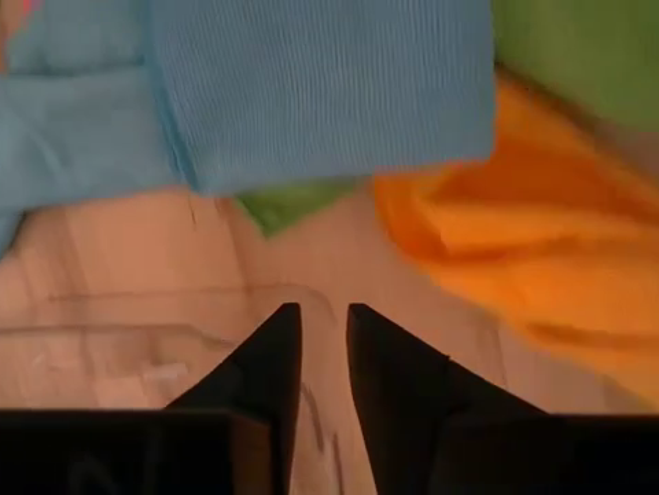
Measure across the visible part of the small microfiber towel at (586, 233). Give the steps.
Actual size ≈ 8.5 cm
Endpoints: (527, 335), (625, 167)
Size in the image = √((625 - 527)² + (335 - 167)²) = 194 px
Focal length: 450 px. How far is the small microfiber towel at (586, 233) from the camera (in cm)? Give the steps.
Distance from the camera = focal length · actual size / size in the image = 450 · 8.5 / 194 = 19.7 cm
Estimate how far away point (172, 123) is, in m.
0.19
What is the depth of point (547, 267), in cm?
19.8
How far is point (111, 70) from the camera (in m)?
0.21
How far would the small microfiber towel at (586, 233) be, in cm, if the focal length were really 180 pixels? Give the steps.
Distance from the camera = focal length · actual size / size in the image = 180 · 8.5 / 194 = 7.9 cm
